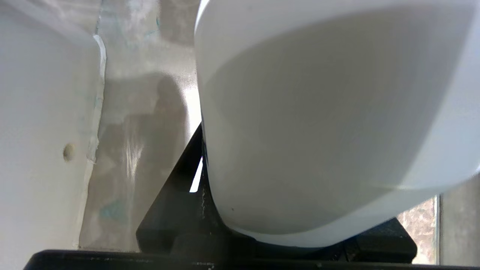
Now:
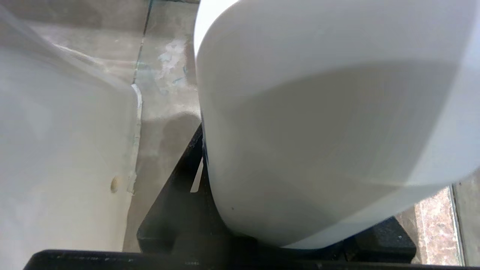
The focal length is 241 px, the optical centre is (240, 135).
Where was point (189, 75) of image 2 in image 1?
[163, 28]
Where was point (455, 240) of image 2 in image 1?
[433, 225]
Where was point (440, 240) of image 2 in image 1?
[419, 225]
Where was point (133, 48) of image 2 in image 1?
out of view
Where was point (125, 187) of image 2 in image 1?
[85, 154]
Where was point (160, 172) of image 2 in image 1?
[126, 139]
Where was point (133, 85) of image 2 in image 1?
[96, 36]
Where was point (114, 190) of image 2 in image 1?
[68, 158]
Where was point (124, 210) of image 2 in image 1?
[84, 180]
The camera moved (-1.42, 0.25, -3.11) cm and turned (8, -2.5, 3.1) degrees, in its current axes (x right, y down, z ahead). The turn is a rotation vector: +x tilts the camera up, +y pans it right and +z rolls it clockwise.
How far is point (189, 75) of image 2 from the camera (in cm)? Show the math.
Same point in image 1: (163, 28)
Lens distortion: small
With the camera's turn undone = (163, 28) rotated by (-8, 2.5, -3.1) degrees = (173, 71)
Parallax in x = 173 - 189 = -16 px
Pixels from centre = 173 - 240 = -67 px
Depth = (focal length * move right - pixels from centre * move ahead) / parallax = (241 * (-1.42) - (-67) * (-3.11)) / (-16) = (-342.22 - 208.37) / (-16) = -550.59 / (-16) = 34.4 cm
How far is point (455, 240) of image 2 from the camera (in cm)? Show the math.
Same point in image 1: (433, 225)
Lens distortion: too large to triangulate
Depth: about 24.1 cm
